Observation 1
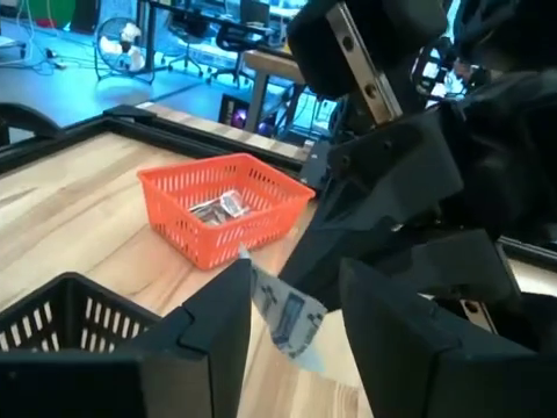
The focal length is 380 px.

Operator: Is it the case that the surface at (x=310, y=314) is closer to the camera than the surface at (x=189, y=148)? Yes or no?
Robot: Yes.
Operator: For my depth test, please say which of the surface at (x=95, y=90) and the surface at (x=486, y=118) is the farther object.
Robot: Checking the surface at (x=95, y=90) against the surface at (x=486, y=118), the farther from the camera turns out to be the surface at (x=95, y=90).
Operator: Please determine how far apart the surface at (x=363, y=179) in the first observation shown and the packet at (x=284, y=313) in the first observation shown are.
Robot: Straight-line distance, the surface at (x=363, y=179) in the first observation shown to the packet at (x=284, y=313) in the first observation shown: 5.7cm.
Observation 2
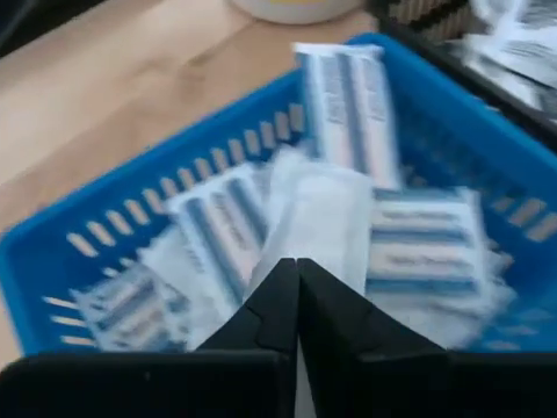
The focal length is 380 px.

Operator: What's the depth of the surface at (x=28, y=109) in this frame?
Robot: The z-distance from the camera to the surface at (x=28, y=109) is 22.2cm.
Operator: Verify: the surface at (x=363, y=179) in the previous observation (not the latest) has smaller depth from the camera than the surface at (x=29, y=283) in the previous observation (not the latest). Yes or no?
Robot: Yes.
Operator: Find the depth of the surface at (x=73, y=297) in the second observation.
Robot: From the lens, the surface at (x=73, y=297) in the second observation is about 13.6cm away.
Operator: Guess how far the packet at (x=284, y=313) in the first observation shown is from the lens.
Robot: The depth at the packet at (x=284, y=313) in the first observation shown is 12.2cm.
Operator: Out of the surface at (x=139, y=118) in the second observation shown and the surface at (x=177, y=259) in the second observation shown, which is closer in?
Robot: Of the surface at (x=177, y=259) in the second observation shown and the surface at (x=139, y=118) in the second observation shown, the one nearer the lens is the surface at (x=177, y=259) in the second observation shown.
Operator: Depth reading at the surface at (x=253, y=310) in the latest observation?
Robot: The surface at (x=253, y=310) in the latest observation has a depth from the camera of 7.2cm.
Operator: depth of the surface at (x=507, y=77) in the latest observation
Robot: Measured from the camera, the surface at (x=507, y=77) in the latest observation is 18.1cm away.
